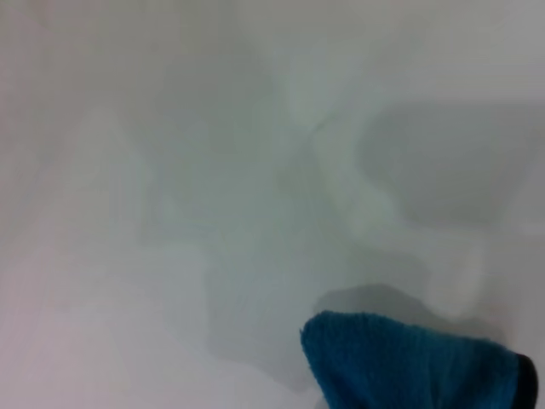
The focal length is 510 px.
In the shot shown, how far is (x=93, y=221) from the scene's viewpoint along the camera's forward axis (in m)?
0.20

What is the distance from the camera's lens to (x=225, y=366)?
0.653ft

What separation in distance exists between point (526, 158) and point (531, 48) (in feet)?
0.16

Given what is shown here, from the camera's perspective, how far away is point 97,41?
0.20 m

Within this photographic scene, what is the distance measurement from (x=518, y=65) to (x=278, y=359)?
16.2 centimetres

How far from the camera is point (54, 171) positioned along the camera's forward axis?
199mm

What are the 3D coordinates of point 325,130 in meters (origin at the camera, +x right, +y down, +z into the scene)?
(0.020, -0.031, 0.215)

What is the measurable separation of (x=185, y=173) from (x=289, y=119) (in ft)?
0.16

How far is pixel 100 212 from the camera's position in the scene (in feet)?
0.65

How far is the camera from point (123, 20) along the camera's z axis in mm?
207

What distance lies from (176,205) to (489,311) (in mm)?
135

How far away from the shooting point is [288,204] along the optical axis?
210 millimetres

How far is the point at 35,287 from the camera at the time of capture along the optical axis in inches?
7.59

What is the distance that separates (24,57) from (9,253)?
0.07 meters

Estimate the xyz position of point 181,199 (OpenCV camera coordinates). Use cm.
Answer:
(-3.8, -0.2, 20.4)

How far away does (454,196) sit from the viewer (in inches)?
8.59

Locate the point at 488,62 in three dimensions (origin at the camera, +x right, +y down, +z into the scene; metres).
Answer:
(0.091, -0.062, 0.226)

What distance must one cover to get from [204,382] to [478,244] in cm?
12.4
